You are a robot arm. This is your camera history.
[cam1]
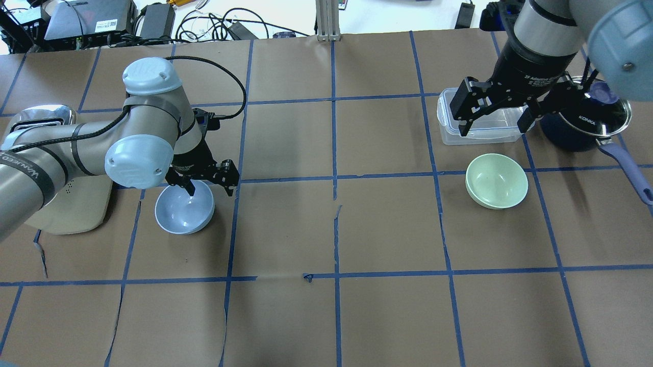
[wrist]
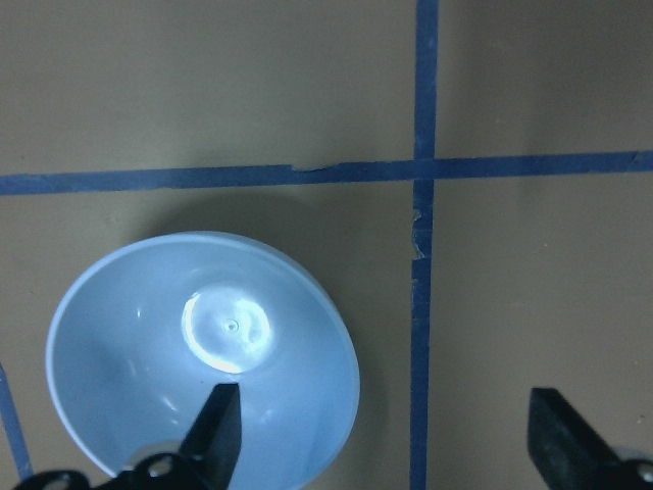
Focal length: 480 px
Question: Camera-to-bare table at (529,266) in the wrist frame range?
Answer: roughly 255 mm

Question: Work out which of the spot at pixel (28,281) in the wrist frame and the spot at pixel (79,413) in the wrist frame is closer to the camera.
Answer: the spot at pixel (79,413) in the wrist frame

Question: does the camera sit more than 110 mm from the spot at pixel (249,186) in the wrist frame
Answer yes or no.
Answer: yes

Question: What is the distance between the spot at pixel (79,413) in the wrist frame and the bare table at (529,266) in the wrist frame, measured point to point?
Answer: roughly 241 mm

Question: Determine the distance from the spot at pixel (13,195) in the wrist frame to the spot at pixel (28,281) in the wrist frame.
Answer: roughly 50 mm

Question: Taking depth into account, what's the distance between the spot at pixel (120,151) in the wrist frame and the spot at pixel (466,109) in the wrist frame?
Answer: roughly 176 mm

